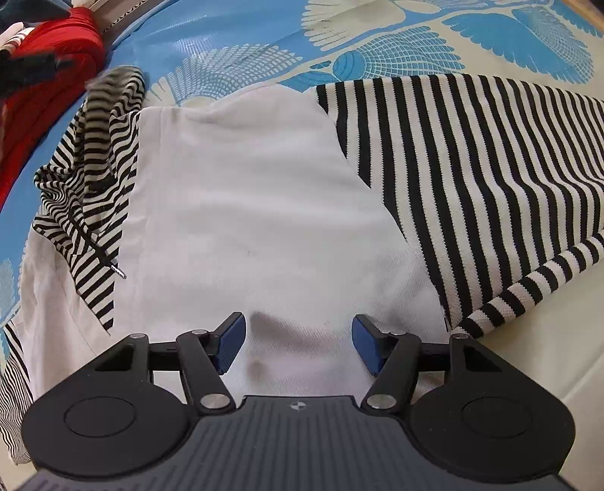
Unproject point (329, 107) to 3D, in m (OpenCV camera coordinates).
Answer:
(0.022, -0.114, 0.197)

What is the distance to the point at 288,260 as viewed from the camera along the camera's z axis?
6.88 inches

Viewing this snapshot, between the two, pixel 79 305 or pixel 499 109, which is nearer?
pixel 499 109

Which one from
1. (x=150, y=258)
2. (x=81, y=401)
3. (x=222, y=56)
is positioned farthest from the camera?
(x=222, y=56)

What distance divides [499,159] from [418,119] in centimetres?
6.7

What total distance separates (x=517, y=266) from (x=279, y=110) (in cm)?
20.6

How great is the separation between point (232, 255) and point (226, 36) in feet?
1.113

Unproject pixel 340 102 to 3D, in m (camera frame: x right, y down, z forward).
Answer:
(0.031, -0.118, 0.196)

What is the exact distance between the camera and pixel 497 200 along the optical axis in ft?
0.476

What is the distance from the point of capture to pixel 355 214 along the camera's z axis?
167 mm

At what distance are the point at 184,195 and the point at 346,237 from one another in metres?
0.136

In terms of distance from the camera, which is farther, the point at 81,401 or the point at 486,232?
the point at 486,232

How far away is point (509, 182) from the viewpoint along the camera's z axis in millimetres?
150

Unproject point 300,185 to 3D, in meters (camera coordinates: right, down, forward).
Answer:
(-0.001, -0.045, 0.183)

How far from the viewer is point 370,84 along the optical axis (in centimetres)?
19.5

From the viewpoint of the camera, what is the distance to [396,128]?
0.590ft

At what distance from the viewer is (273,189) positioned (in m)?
0.189

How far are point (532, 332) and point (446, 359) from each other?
11.1 cm

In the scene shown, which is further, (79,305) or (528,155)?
(79,305)

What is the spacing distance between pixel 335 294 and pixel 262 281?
47 mm

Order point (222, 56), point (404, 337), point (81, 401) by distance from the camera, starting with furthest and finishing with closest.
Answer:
point (222, 56) → point (404, 337) → point (81, 401)

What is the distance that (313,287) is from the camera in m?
0.166

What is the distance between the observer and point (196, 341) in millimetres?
87
